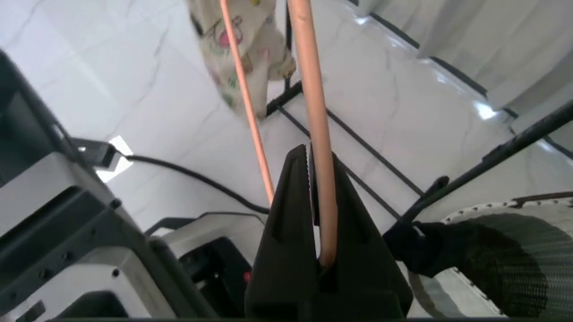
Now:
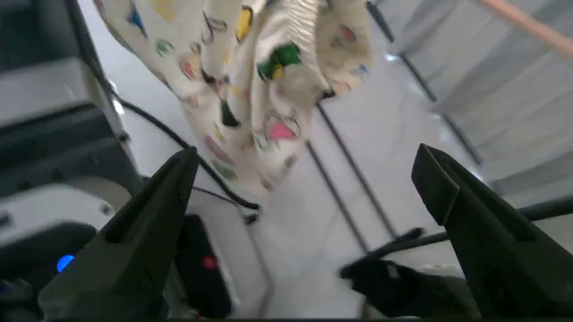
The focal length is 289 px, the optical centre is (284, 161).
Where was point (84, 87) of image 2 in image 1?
[65, 175]
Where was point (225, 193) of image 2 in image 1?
[245, 207]
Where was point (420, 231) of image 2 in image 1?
[447, 178]
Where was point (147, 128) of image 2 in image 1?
[156, 171]
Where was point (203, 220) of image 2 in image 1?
[231, 239]
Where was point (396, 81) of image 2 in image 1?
[374, 42]
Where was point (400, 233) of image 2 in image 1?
[424, 189]
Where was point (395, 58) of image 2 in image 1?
[366, 19]
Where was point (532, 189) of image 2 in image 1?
[545, 100]
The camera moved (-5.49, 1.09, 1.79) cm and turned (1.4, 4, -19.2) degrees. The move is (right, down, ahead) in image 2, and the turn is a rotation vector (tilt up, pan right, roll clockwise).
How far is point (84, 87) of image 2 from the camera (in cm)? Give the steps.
In image 1: (65, 175)
Lens distortion: small
With the camera's turn undone = (65, 175) rotated by (-1.4, -4, 19.2) degrees = (39, 103)
Disparity in x = 39 - 84 = -45 px
Pixels from centre = 39 - 284 = -245 px
Depth = (focal length · move right - pixels from centre · move ahead) / disparity = (289 · (-5.49) - (-245) · 1.79) / (-45) = (-1586.61 - (-438.55)) / (-45) = -1148.06 / (-45) = 25.5 cm
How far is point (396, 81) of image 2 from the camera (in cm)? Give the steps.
In image 1: (374, 42)
Lens distortion: small
With the camera's turn undone = (374, 42) rotated by (-1.4, -4, 19.2) degrees = (384, 84)
Disparity in x = 384 - 396 = -12 px
Pixels from centre = 384 - 284 = 100 px
Depth = (focal length · move right - pixels from centre · move ahead) / disparity = (289 · (-5.49) - 100 · 1.79) / (-12) = (-1586.61 - 179) / (-12) = -1765.61 / (-12) = 147.1 cm
